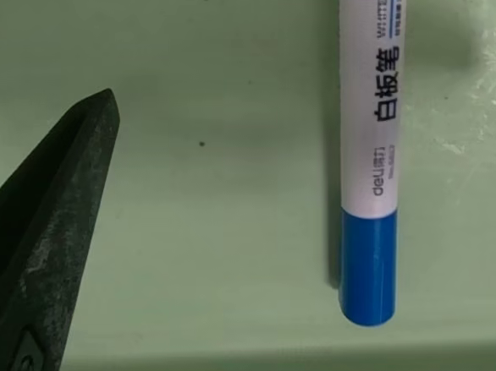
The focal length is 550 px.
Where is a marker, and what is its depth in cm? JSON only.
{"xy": [366, 210], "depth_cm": 14.5}
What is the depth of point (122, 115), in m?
0.15
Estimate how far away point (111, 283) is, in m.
0.17
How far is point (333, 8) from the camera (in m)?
0.14
